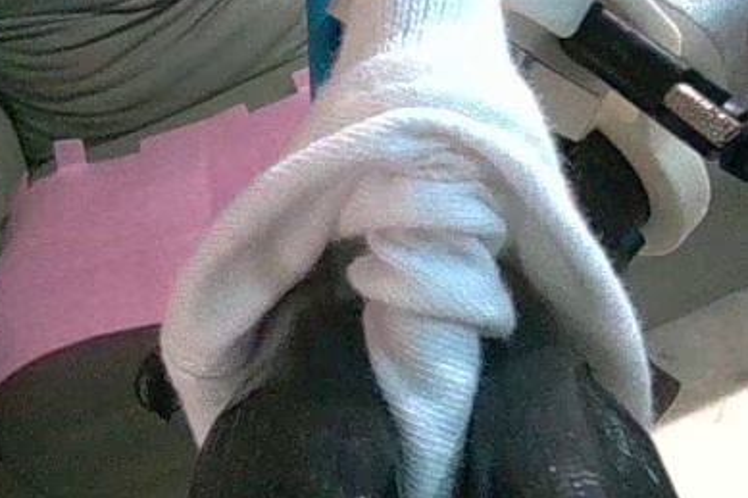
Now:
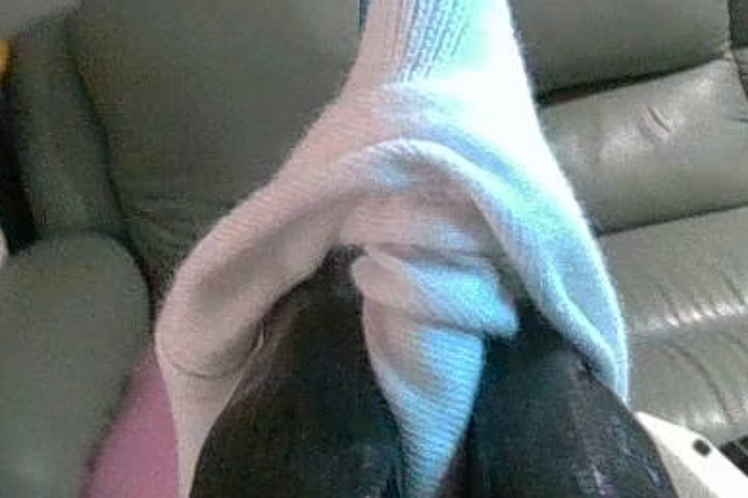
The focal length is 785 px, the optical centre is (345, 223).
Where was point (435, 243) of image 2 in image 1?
moved
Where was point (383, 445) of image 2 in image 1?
on the gripper
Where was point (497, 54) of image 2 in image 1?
on the gripper
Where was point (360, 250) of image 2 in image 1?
moved
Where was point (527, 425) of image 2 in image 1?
on the gripper
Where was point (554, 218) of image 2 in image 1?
moved
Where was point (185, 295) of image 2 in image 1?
on the gripper
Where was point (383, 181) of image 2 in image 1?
moved
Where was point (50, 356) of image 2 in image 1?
out of view
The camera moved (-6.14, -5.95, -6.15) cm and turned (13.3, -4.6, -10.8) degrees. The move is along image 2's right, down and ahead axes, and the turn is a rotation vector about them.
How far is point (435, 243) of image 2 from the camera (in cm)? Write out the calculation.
Same point in image 1: it moved, so can't triangulate
Depth by eye: about 6.8 cm
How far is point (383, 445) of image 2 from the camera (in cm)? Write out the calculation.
Same point in image 1: it moves with the camera, so can't triangulate
Depth by eye: about 6.0 cm
